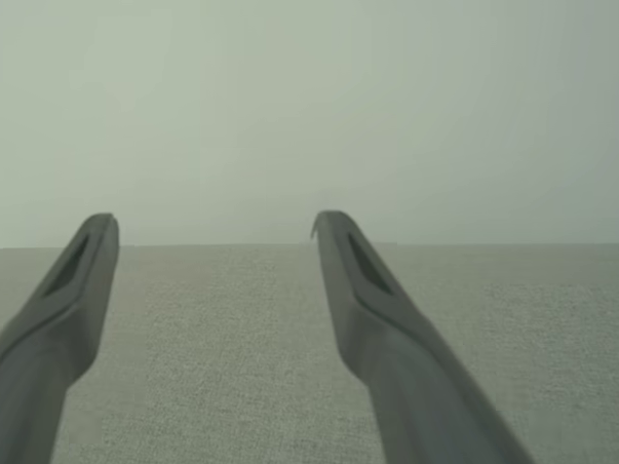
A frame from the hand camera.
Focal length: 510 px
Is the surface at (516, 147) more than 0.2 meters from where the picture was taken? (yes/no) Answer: yes
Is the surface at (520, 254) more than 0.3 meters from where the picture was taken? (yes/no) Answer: yes
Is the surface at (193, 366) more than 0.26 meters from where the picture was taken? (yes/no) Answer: yes
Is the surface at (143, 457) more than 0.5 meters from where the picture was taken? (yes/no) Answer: no
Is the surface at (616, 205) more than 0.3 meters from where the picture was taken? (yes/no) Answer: yes
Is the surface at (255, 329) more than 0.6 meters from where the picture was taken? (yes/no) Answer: no
